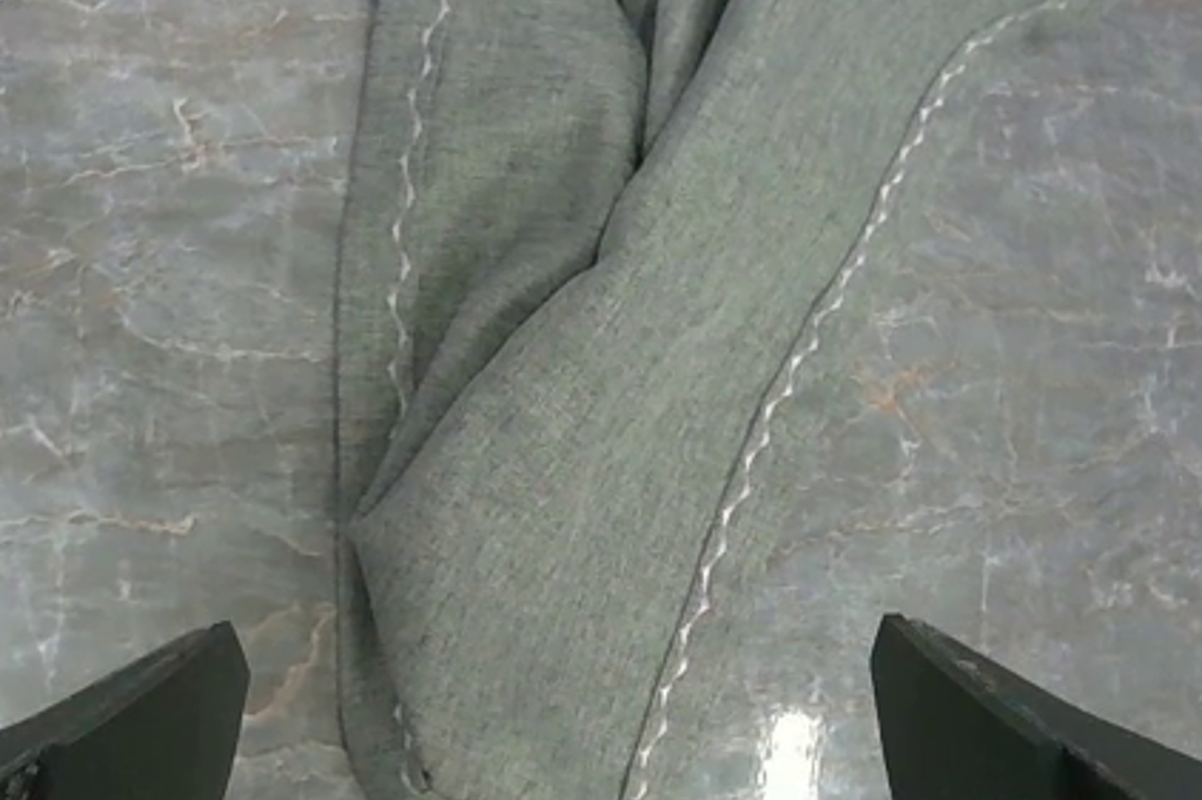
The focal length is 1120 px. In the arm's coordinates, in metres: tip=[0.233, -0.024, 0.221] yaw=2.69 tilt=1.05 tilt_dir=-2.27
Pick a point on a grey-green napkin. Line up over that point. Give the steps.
Grey-green napkin: at (667, 55)
Where the gripper would land: (289, 650)
Error right in the image ~ 0.117 m
Error up in the image ~ 0.205 m
Image right, in the arm's axes = (cos(yaw), sin(yaw)) = (cos(2.69), sin(2.69)) = (-0.900, 0.436)
Image up, in the arm's axes = (-sin(yaw), cos(yaw)) = (-0.436, -0.900)
Move = error right * image right + error up * image up = 0.117 * (-0.900, 0.436) + 0.205 * (-0.436, -0.900) = (-0.195, -0.133) m
Target = tip + move = (0.233, -0.024) + (-0.195, -0.133) = (0.038, -0.157) m
Length of the move = sqrt((-0.195)**2 + (-0.133)**2) = 0.236 m
Already lined up (within 0.02 m)? 0.236 >= 0.02, so no
